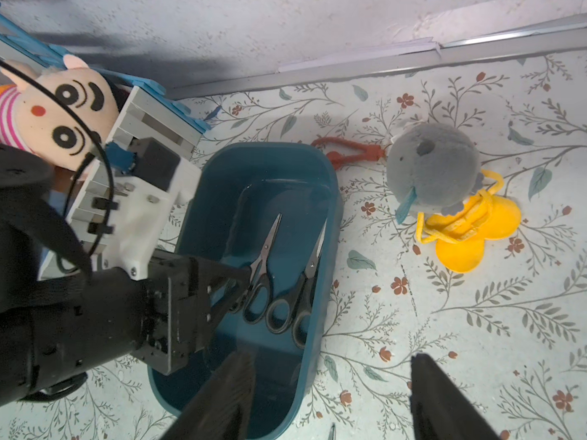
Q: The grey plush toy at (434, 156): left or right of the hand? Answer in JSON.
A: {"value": "right"}
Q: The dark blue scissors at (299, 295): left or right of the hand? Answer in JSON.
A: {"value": "left"}
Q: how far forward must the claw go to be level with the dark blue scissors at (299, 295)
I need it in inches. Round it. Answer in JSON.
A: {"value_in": 7}
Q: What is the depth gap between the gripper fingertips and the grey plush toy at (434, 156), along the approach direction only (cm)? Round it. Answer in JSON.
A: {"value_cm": 15}
